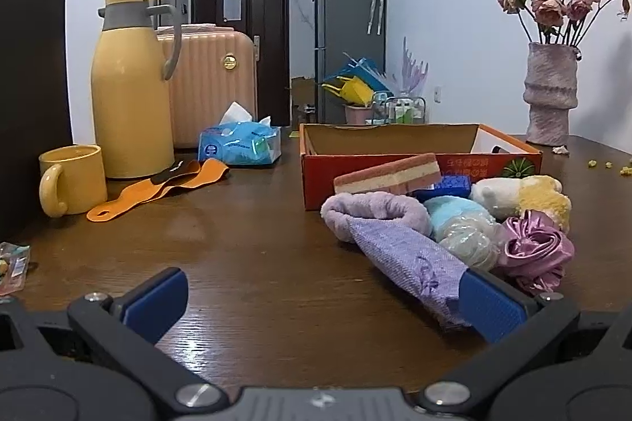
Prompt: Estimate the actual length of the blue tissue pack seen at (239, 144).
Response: I'd say 14.1 cm.

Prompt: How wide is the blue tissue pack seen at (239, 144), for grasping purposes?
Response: Around 7.6 cm across.

